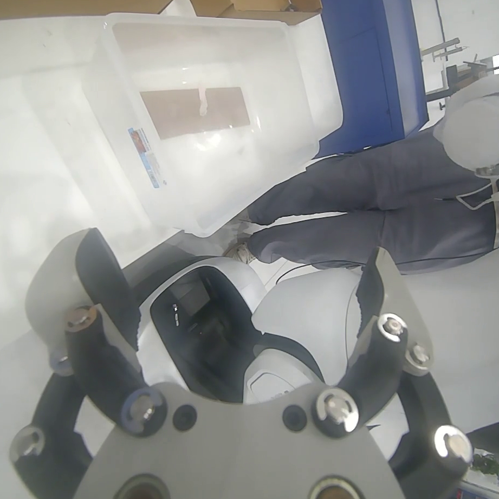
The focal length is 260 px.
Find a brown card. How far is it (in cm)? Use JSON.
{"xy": [194, 112], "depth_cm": 36.9}
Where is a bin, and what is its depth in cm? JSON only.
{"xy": [125, 131], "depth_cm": 24.8}
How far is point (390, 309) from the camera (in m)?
0.091
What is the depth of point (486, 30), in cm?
477.7
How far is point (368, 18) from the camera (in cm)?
66.8
